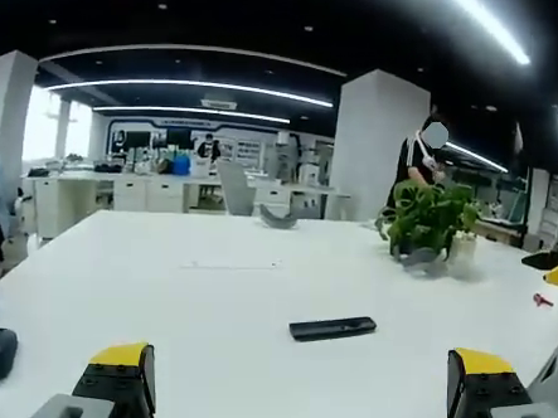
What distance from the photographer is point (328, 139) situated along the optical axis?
16.625ft

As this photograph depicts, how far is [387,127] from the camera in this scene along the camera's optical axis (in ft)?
9.344

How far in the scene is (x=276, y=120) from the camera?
5.083m

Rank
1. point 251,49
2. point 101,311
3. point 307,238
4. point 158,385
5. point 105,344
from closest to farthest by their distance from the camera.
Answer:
point 158,385 → point 105,344 → point 101,311 → point 307,238 → point 251,49

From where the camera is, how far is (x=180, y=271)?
58.6 centimetres

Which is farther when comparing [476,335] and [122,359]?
[476,335]

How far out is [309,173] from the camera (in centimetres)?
369.7

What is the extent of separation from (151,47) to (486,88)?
4.316 metres

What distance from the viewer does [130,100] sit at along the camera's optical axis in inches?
171.99

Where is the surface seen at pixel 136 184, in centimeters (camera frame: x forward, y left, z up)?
(246.5, 147.5, 26.0)

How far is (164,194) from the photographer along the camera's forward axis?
2.556 metres

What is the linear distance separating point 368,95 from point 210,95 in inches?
117.58

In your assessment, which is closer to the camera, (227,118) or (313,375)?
(313,375)

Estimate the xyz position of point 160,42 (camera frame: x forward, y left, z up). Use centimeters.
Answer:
(266.2, 155.6, 211.8)

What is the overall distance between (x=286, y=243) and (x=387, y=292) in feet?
1.332

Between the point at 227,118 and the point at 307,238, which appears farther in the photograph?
the point at 227,118

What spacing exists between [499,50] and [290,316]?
2926 mm

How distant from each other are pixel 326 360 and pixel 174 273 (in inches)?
15.47

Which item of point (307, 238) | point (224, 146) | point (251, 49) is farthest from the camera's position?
point (224, 146)

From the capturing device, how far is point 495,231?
1414 mm

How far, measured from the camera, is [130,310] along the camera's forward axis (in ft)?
1.290

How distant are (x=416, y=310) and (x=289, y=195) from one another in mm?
2471

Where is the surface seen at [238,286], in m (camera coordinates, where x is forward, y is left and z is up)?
(0.549, 0.088, -0.164)
